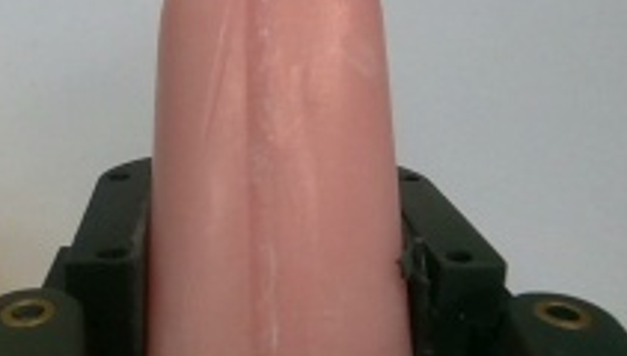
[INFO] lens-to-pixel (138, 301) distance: 80mm.
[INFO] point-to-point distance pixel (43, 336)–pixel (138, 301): 14mm.
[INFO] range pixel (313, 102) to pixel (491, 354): 39mm.
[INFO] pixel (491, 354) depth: 83mm.
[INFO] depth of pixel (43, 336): 68mm.
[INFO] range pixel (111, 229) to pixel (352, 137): 35mm.
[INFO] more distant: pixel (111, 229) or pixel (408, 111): Pixel (408, 111).
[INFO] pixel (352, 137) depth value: 87mm.
